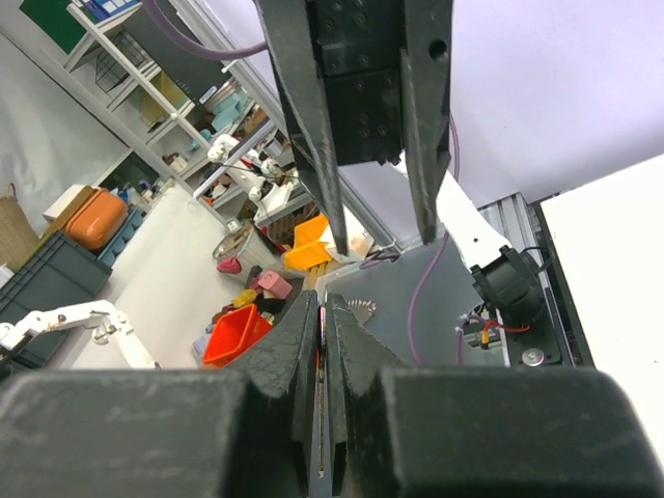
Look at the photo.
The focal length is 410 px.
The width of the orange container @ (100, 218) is 23 cm.
